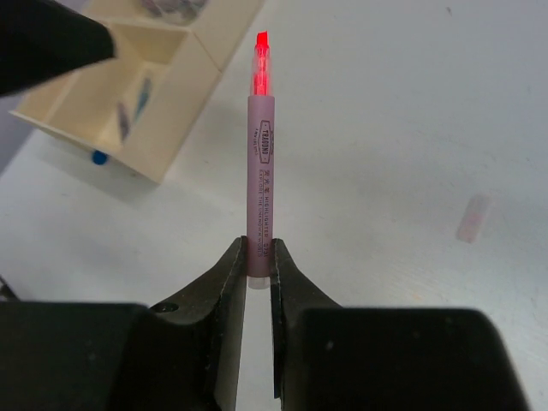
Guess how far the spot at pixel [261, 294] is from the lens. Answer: The spot at pixel [261, 294] sits about 31.7 cm away.
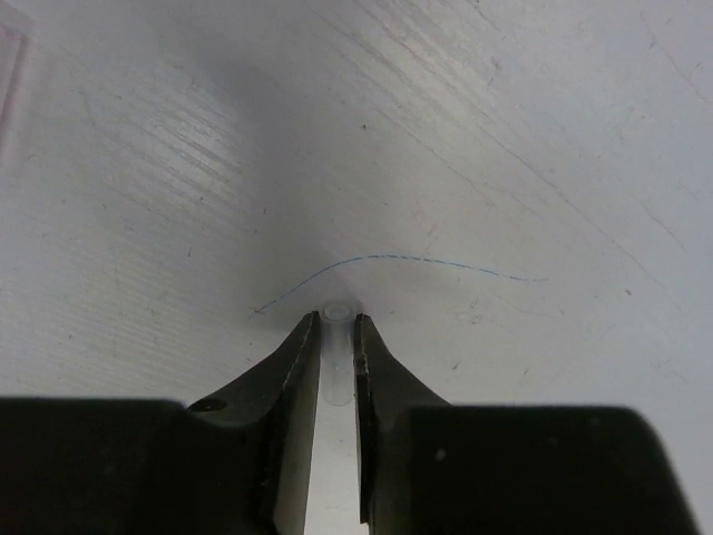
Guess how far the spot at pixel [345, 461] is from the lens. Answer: The spot at pixel [345, 461] sits about 19.2 cm away.
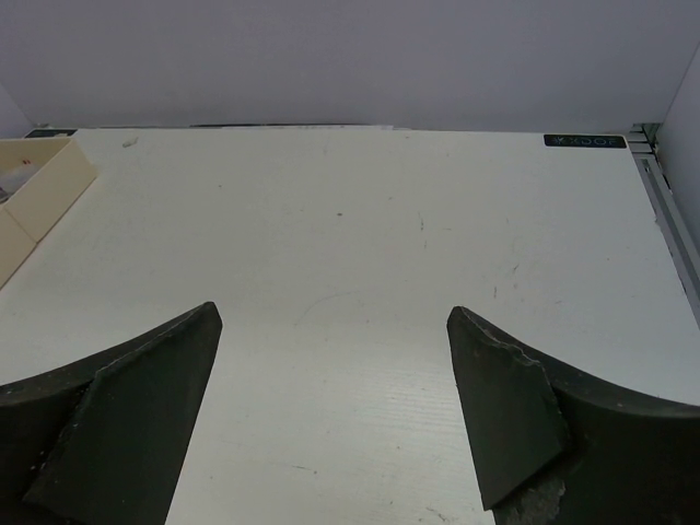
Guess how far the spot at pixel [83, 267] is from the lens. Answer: The spot at pixel [83, 267] sits about 56.6 cm away.
